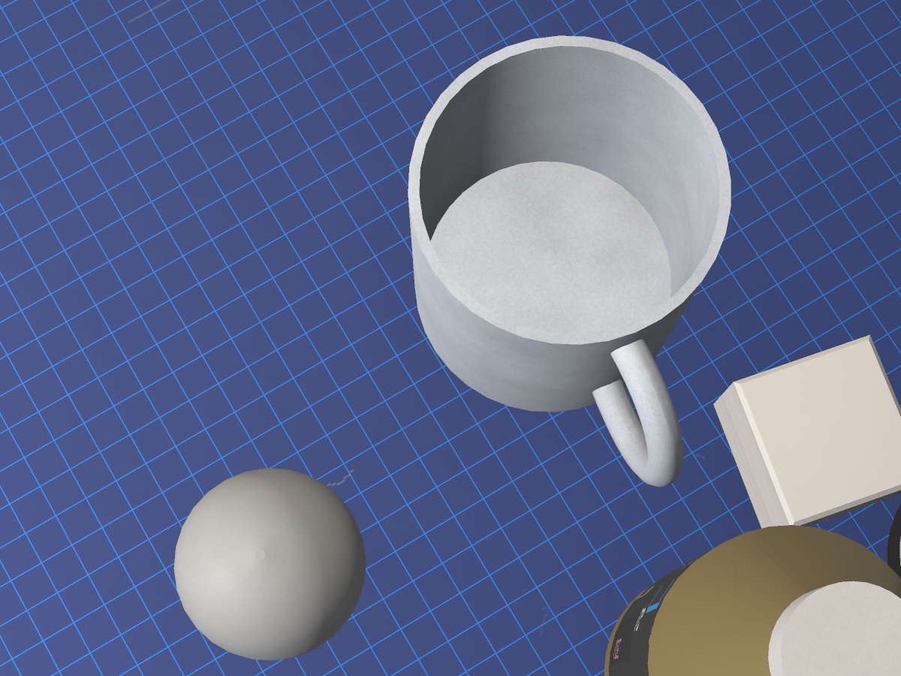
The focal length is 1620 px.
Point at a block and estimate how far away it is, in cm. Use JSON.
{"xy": [815, 435], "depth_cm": 48.1}
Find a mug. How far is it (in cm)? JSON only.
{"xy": [568, 232], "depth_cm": 53.2}
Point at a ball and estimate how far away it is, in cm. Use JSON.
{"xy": [269, 564], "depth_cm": 45.6}
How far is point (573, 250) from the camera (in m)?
0.531
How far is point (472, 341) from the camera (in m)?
0.460
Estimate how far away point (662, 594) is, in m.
0.410
